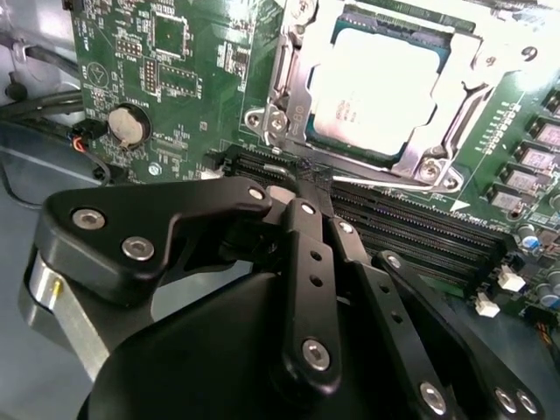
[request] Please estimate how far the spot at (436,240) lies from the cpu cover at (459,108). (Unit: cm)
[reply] About 6.6 centimetres.
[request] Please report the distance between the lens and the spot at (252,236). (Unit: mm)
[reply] About 112 millimetres.
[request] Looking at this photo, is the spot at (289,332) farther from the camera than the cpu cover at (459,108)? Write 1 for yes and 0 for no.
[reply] 0
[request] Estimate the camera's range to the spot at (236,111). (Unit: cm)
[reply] About 16.4 centimetres.
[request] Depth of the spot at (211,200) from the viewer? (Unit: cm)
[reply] About 9.9 centimetres.
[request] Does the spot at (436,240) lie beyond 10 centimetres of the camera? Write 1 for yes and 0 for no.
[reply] 1
